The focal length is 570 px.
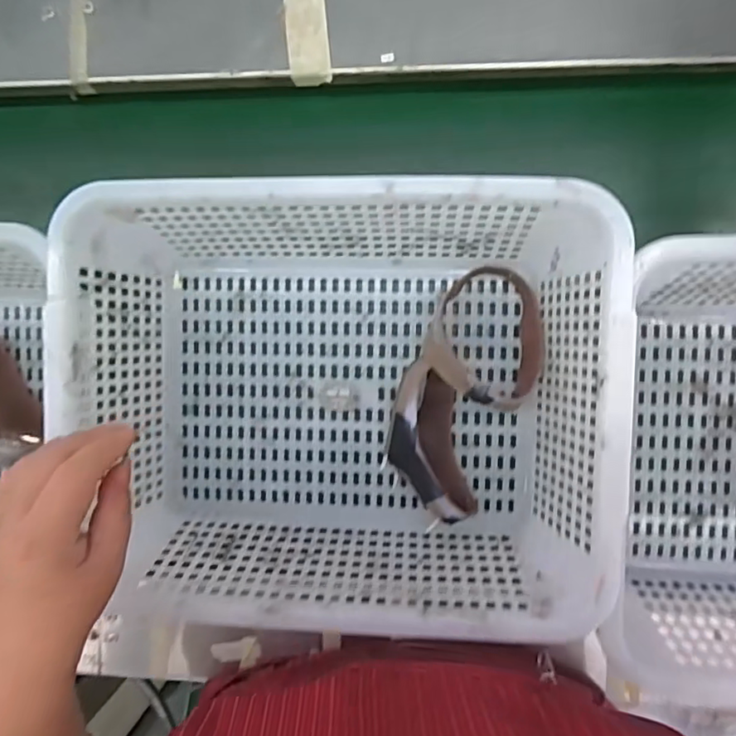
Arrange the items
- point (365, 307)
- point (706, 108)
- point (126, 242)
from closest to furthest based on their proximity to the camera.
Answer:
point (126, 242)
point (365, 307)
point (706, 108)

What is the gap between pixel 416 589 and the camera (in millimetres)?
407

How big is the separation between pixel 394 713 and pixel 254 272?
34.1 centimetres

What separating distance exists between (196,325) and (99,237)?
0.108 meters

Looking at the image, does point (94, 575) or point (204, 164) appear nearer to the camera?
point (94, 575)

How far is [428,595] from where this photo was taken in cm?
40.1

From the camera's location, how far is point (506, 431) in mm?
473

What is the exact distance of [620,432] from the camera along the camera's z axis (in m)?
0.362

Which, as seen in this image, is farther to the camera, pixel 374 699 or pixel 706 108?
pixel 706 108

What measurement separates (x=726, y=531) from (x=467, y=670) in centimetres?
28.3

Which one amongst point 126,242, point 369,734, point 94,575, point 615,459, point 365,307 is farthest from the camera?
point 365,307

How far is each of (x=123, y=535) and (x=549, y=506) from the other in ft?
0.992

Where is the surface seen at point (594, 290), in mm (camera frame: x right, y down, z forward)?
(151, -52, 377)

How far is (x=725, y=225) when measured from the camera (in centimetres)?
67.7

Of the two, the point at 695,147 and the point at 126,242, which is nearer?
the point at 126,242

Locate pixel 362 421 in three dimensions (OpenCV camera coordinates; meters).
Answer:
(-0.005, 0.046, 0.483)

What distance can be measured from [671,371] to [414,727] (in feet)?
1.125

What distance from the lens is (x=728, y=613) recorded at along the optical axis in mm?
429

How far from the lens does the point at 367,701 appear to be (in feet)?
0.925

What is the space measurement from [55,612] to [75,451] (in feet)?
0.268

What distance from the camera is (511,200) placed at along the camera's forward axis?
0.364 metres

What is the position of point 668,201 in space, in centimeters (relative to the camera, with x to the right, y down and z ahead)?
(36.3, -20.1, 68.3)

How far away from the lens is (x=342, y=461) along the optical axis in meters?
0.486
